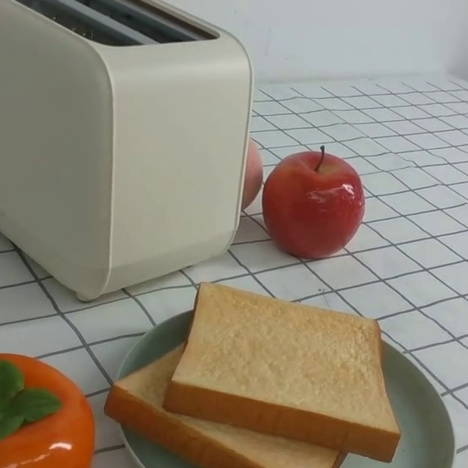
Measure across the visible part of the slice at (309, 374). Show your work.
Real size ≈ 10.8 cm
Edge pixels: (185, 345), (386, 392)
Apparent size = sqrt((386 - 185)^2 + (392 - 345)^2) = 206 px
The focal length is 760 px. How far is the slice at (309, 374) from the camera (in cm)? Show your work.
Depth = focal length * real size / apparent size = 760 * 10.8 / 206 = 39.8 cm
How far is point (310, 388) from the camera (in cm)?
38.9
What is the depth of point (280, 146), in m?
0.781
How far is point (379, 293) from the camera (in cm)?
56.5
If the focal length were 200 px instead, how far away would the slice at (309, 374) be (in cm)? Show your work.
Depth = focal length * real size / apparent size = 200 * 10.8 / 206 = 10.5 cm
